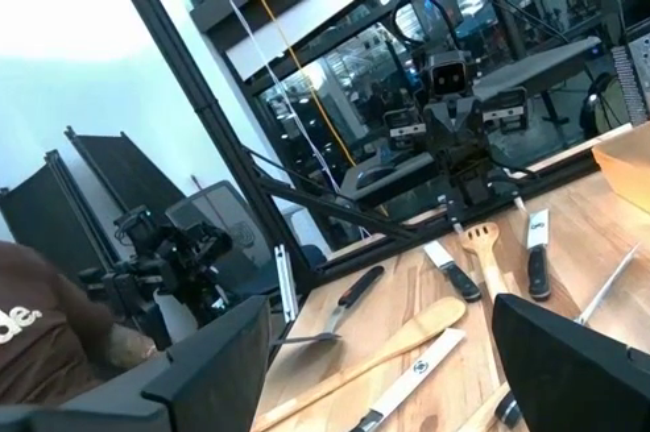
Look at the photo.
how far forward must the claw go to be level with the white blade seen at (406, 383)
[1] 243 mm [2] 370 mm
1
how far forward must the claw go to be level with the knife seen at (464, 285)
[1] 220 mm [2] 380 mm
2
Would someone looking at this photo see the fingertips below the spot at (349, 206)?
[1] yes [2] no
1
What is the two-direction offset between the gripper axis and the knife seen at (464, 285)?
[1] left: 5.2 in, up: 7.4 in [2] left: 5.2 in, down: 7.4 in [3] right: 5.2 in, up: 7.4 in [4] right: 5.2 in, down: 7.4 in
4
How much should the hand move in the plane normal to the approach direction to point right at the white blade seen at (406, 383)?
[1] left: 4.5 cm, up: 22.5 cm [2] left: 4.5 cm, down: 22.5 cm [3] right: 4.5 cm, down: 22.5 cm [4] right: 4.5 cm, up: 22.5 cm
3
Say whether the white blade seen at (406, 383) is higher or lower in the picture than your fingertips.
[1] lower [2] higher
1
